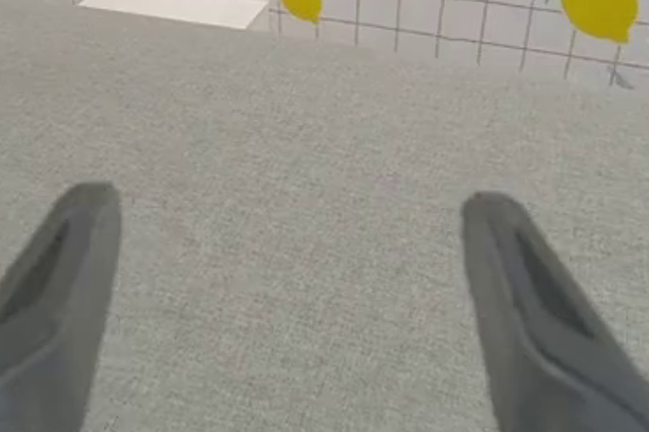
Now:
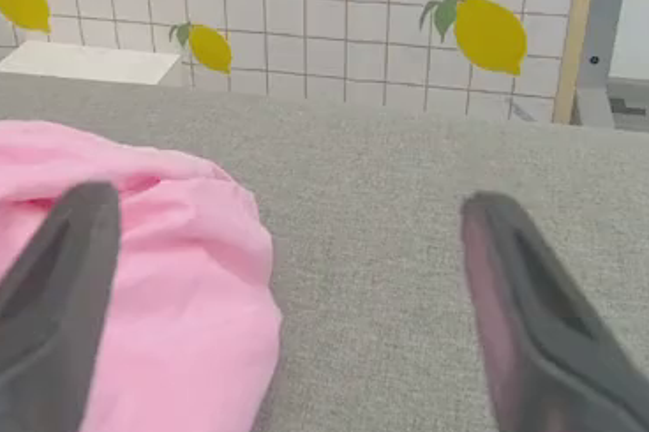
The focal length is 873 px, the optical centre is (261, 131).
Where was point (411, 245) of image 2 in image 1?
[555, 225]
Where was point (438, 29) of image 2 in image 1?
out of view
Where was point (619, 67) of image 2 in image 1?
out of view
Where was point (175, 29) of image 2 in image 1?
out of view
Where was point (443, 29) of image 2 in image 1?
out of view
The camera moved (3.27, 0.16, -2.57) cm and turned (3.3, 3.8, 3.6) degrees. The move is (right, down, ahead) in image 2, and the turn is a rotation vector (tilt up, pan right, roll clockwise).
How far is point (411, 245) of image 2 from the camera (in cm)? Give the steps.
Same point in image 1: (555, 225)
Lens distortion: small
With the camera's turn undone = (555, 225) rotated by (-3.3, -3.8, -3.6) degrees = (501, 257)
Parallax in x = 501 − 411 = 90 px
Pixels from centre = 501 − 261 = 240 px
Depth = (focal length × move right − pixels from centre × move ahead) / parallax = (873 × 3.27 − 240 × (-2.57)) / 90 = (2854.71 − (-616.8)) / 90 = 3471.51 / 90 = 38.6 cm
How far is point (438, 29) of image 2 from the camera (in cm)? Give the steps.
Same point in image 1: out of view, so can't triangulate
Depth by eye ≈ 99.6 cm
